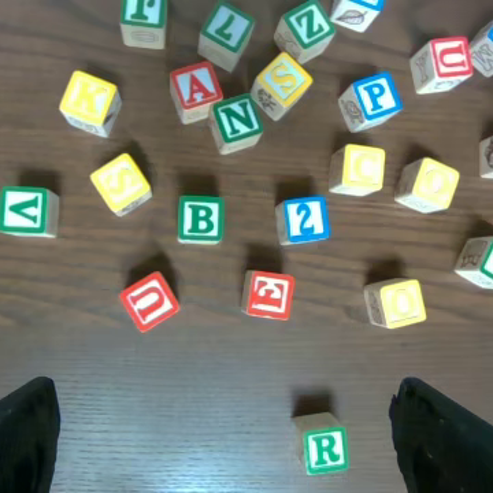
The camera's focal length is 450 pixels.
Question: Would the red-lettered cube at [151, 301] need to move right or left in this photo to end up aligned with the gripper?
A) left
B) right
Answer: B

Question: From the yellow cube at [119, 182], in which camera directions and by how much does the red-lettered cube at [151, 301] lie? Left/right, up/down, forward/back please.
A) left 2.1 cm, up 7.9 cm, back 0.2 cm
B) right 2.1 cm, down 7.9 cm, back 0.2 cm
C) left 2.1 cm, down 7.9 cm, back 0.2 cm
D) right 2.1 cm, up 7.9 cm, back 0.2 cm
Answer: B

